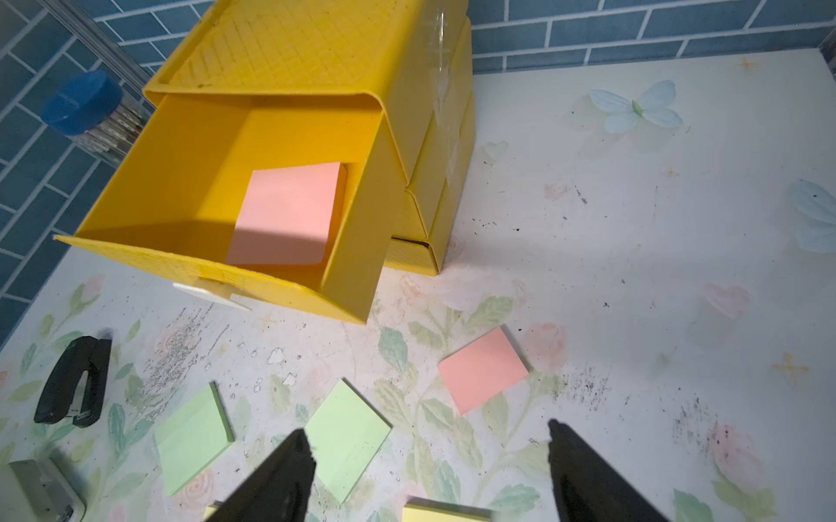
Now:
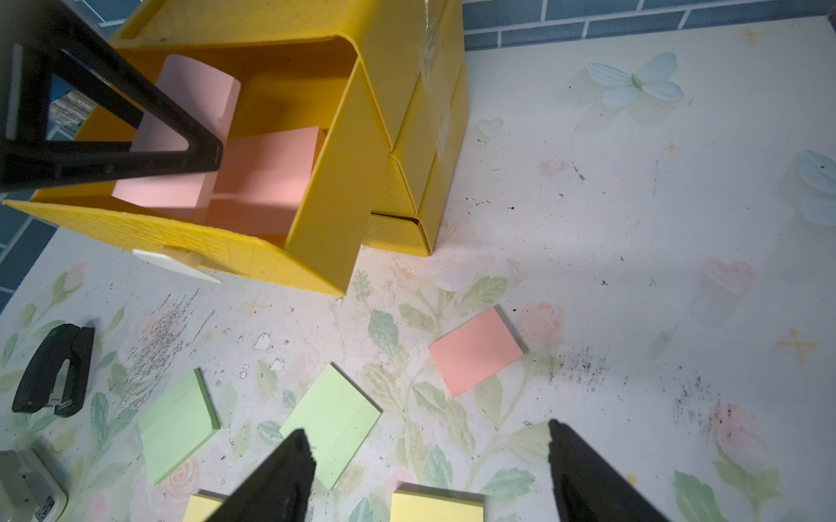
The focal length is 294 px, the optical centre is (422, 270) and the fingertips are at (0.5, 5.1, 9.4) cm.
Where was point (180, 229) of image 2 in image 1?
[223, 270]
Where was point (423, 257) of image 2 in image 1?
[432, 276]
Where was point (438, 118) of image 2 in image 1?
[448, 148]
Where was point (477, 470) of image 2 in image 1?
[484, 486]
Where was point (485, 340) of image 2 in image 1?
[492, 359]
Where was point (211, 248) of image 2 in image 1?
[247, 283]
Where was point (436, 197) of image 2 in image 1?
[445, 219]
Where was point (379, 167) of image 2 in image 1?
[397, 201]
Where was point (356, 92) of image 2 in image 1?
[380, 143]
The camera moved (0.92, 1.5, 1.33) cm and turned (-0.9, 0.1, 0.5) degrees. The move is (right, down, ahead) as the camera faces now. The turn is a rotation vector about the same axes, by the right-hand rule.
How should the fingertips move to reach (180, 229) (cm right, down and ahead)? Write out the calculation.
Same point in image 1: (223, 270)
Lens distortion: small
With the camera's turn undone = (223, 270) rotated by (0.9, -0.1, -0.5) degrees = (222, 267)
Parallax in x = 222 − 180 = 42 px
Pixels from centre = 222 − 422 = -200 px
Depth = (focal length × move right − pixels from centre × move ahead) ÷ parallax = (294 × 0.92 − (-200) × 1.33) ÷ 42 = (270.48 − (-266)) ÷ 42 = 536.48 ÷ 42 = 12.8 cm
Right of the camera = (x − centre x) × depth ÷ focal length = (180 − 422) × 12.8 ÷ 294 = -10.5 cm
Down from the camera = (y − centre y) × depth ÷ focal length = (229 − 270) × 12.8 ÷ 294 = -1.8 cm
From the fingertips = (right, down, depth) − fingertips = (-10.5, -1.8, 12.8) − (0.5, 5.1, 9.4) = (-11.0, -6.9, 3.4) cm
Would closing now pinch that exact spot? no
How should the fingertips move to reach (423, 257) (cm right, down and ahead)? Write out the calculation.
Same point in image 1: (432, 276)
Lens distortion: small, but non-square pixels can throw off triangulation
Estimated depth ≈ 34.3 cm
Right of the camera = (x − centre x) × depth ÷ focal length = (423 − 422) × 34.3 ÷ 294 = 0.1 cm
Down from the camera = (y − centre y) × depth ÷ focal length = (257 − 270) × 34.3 ÷ 294 = -1.5 cm
From the fingertips = (right, down, depth) − fingertips = (0.1, -1.5, 34.3) − (0.5, 5.1, 9.4) = (-0.4, -6.6, 24.9) cm
Would closing now pinch that exact spot? no
